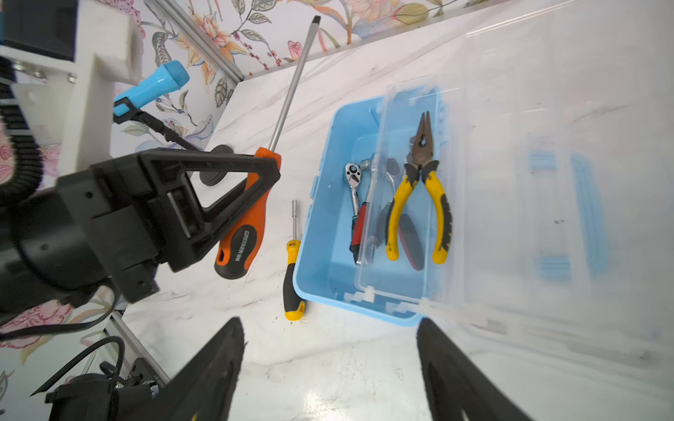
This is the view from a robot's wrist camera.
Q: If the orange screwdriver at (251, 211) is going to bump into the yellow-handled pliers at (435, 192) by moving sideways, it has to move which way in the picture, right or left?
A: right
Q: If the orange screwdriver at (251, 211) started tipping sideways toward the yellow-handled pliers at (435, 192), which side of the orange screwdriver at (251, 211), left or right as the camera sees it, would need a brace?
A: right
